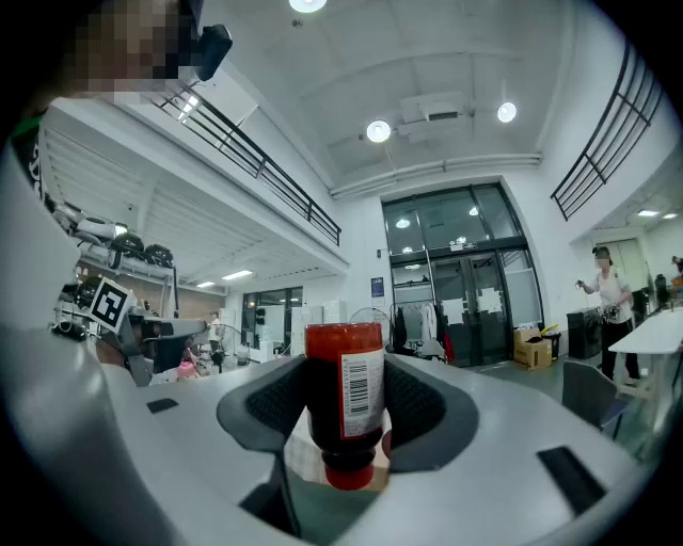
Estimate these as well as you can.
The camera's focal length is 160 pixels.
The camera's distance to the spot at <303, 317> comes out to 4.00m.
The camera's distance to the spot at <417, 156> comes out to 4.08m.
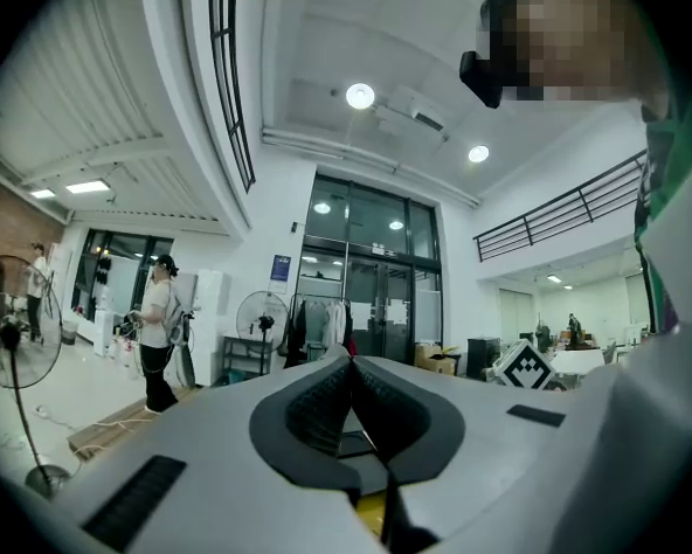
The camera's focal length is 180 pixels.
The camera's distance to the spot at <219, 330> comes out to 2.33m.
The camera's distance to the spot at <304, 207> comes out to 3.55m.
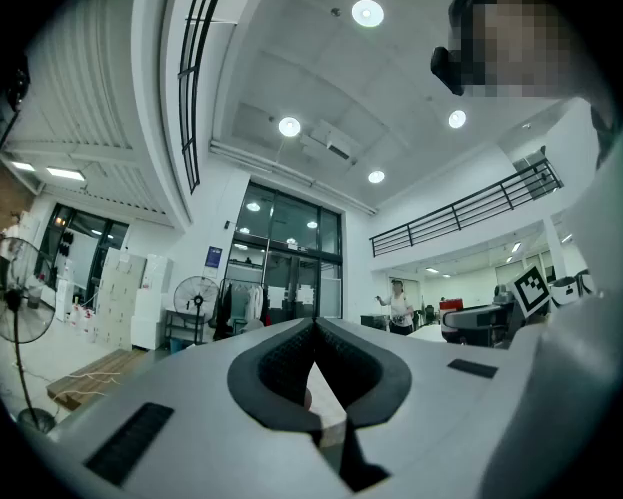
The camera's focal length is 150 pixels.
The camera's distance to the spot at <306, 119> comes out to 3.73m.
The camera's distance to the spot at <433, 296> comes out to 7.13m.
